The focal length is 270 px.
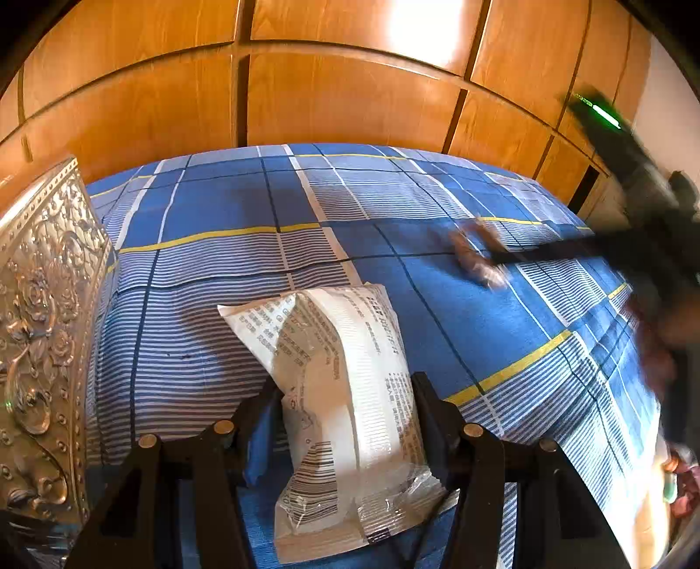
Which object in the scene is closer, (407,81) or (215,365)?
(215,365)

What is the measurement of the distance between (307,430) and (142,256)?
0.551 feet

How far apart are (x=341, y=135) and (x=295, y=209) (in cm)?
25.6

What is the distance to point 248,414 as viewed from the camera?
0.081 meters

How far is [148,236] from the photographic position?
164mm

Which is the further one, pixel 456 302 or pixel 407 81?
pixel 407 81

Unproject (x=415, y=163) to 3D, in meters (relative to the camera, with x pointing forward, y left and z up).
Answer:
(0.348, -0.100, 0.210)

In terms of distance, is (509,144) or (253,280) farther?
(509,144)

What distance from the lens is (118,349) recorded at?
10.3 centimetres

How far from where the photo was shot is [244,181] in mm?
237

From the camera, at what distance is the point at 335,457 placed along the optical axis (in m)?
0.079

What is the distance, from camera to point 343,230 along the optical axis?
0.207 metres

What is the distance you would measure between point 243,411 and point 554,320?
23.7 centimetres

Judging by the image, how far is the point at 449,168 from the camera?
370 millimetres

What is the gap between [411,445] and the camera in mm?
85

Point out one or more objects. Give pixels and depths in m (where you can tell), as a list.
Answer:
- floor [647,521]
- scrunchie [475,256]: 0.200 m
- silver embossed box [40,328]
- white plastic packet [333,333]: 0.093 m
- blue checked bedsheet [210,219]: 0.190 m

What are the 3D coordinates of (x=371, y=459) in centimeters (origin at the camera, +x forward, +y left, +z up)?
(7.9, -0.8, -5.1)

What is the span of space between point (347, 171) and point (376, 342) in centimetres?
25.2
